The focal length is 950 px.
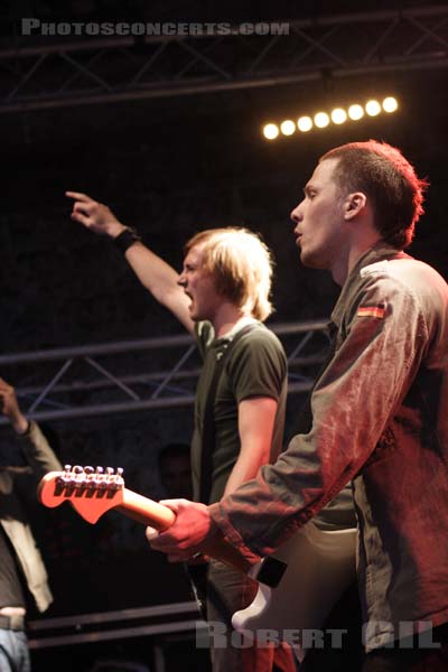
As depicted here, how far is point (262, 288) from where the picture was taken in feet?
11.7

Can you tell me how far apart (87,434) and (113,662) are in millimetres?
2942

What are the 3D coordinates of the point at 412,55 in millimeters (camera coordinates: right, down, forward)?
(1314, -1953, 6605)

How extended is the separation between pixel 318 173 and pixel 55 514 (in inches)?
186

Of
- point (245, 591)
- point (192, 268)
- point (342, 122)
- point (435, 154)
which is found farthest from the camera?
point (435, 154)

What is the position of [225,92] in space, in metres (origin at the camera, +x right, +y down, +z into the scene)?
(0.01, -2.07, 8.06)

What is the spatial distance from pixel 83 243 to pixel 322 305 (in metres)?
2.28

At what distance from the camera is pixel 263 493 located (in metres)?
1.97

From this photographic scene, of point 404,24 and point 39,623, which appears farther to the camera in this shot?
point 404,24

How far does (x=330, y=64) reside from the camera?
7027mm

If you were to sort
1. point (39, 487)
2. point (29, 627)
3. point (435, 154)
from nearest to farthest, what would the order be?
1. point (39, 487)
2. point (29, 627)
3. point (435, 154)

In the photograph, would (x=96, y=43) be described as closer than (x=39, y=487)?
No

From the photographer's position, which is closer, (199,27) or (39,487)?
(39,487)

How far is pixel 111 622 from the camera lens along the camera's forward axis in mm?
5863

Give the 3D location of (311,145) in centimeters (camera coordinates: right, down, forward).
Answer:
(79, -172, 857)

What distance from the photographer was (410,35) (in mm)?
7762

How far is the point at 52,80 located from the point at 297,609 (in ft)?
22.3

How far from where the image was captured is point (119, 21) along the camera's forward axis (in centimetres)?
774

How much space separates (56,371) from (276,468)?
23.4ft

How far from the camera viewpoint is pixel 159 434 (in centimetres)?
850

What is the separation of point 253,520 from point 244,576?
3.32 feet

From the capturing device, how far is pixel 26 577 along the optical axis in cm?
559

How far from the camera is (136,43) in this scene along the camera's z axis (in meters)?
6.82
